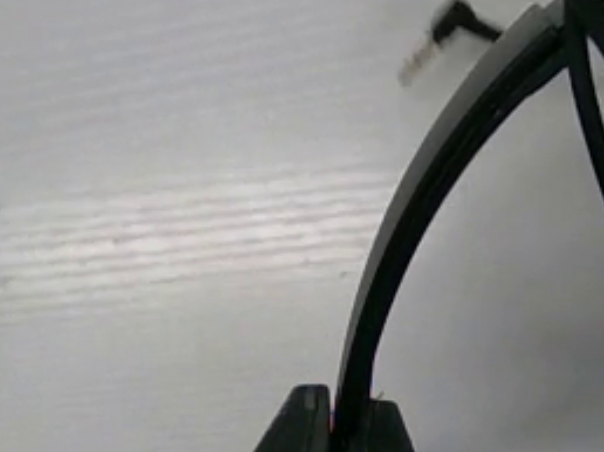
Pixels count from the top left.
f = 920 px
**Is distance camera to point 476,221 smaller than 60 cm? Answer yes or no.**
yes

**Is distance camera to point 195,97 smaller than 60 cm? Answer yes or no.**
yes

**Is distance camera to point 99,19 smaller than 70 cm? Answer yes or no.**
yes

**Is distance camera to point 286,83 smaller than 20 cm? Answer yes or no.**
no

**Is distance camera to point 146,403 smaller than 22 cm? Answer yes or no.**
no

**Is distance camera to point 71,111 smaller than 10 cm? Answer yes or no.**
no

